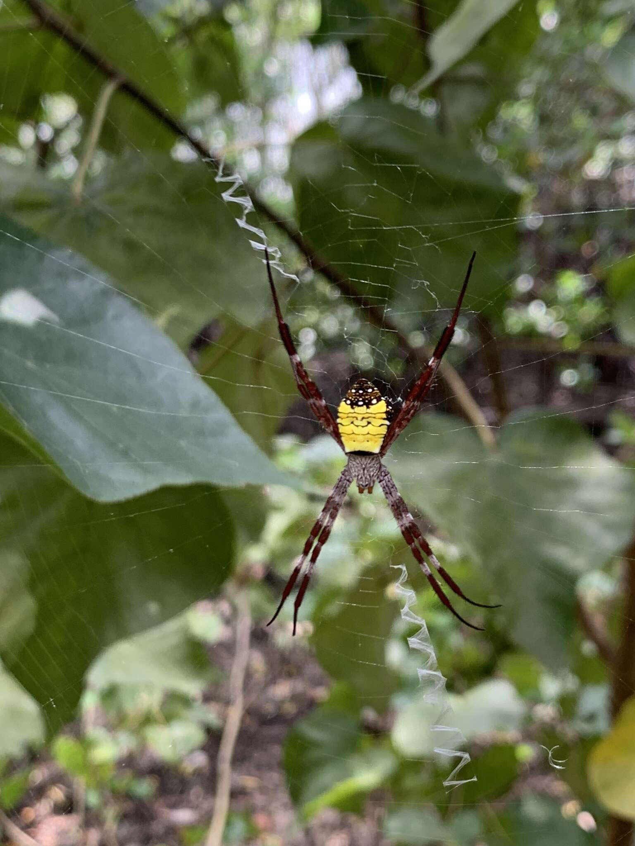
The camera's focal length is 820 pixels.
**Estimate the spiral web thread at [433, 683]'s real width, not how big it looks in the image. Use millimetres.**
~4 millimetres

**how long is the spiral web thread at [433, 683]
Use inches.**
~1.5 inches

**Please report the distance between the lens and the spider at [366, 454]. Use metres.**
~0.136 metres

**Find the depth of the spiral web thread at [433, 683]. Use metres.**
~0.141 metres

